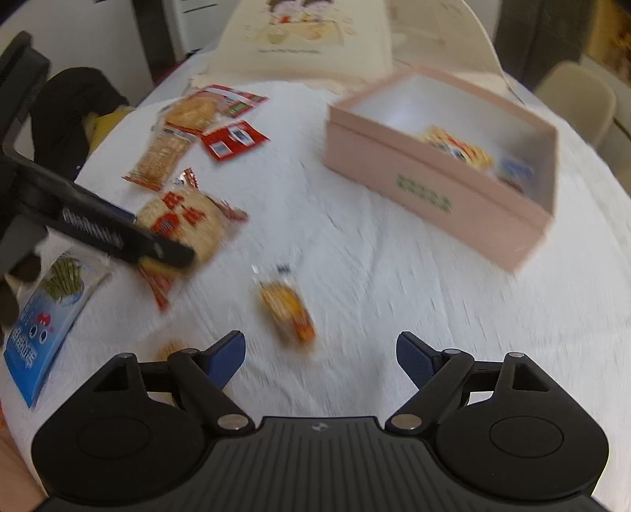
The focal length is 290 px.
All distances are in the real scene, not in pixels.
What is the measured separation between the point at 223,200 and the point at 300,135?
0.123 metres

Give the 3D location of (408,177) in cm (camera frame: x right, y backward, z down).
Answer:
(7.1, -21.9, -7.0)

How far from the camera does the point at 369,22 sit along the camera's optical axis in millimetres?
328

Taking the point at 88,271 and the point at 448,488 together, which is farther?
the point at 88,271

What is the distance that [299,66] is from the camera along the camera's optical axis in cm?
39.5

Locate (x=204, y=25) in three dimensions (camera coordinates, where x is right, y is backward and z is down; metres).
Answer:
(-1.179, -2.102, -2.499)

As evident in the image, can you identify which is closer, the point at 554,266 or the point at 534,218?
the point at 534,218

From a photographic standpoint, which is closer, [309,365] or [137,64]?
[309,365]

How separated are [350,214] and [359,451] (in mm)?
210

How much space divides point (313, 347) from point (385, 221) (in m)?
0.120

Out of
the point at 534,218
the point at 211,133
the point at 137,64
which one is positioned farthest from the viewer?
the point at 137,64

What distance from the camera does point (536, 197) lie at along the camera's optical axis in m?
0.229

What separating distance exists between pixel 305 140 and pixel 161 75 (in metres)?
3.095

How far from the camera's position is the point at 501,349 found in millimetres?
173

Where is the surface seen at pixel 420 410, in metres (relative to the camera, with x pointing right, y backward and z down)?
(0.024, -0.060, 0.034)

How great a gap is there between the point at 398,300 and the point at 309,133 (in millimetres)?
219

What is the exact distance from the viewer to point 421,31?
623 millimetres

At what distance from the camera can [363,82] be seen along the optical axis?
371 millimetres

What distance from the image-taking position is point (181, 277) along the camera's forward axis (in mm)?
207

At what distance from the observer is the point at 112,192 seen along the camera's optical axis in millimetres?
273

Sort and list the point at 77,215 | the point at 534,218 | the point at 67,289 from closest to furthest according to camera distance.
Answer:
the point at 77,215, the point at 534,218, the point at 67,289

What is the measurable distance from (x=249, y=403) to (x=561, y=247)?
0.306 meters

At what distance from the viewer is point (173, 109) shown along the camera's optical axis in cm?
30.8
